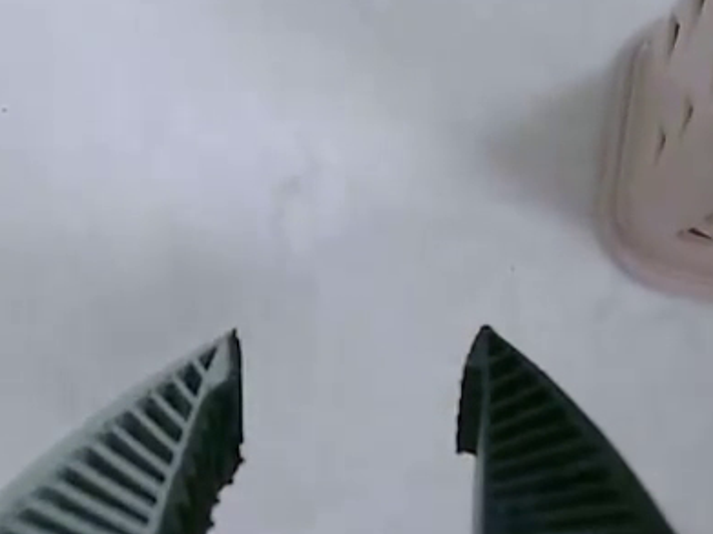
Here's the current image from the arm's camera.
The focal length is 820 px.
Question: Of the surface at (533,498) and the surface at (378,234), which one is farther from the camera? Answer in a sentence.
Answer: The surface at (378,234), it's more distant.

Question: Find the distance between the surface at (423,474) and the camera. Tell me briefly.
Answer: About 19.3 cm.

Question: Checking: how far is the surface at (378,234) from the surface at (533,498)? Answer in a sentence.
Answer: I get 11.3 cm.

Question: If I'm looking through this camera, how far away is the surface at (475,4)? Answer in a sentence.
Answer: That's 21.2 cm.

